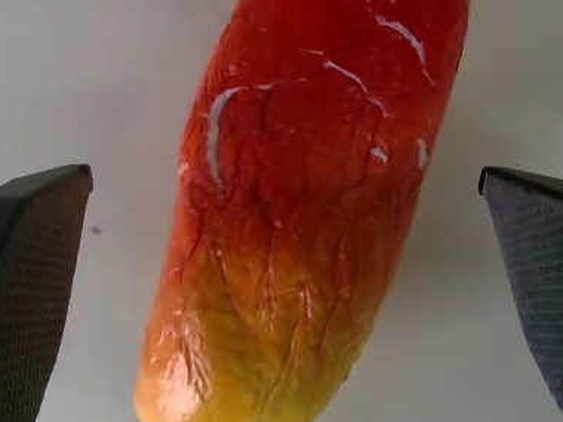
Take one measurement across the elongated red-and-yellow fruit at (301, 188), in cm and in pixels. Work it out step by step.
Physical size ≈ 4.2 cm
Endpoints: (181, 152), (410, 221)
Apparent size = √((410 - 181)² + (221 - 152)²) = 239 px
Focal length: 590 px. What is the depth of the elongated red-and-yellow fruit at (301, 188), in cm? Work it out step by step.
Distance from the camera = focal length × physical size / apparent size = 590 × 4.2 / 239 = 10.4 cm
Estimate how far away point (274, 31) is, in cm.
10.3
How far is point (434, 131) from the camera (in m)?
0.104
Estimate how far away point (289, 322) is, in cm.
9.9
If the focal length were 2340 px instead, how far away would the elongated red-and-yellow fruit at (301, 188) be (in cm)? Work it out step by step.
Distance from the camera = focal length × physical size / apparent size = 2340 × 4.2 / 239 = 41.1 cm
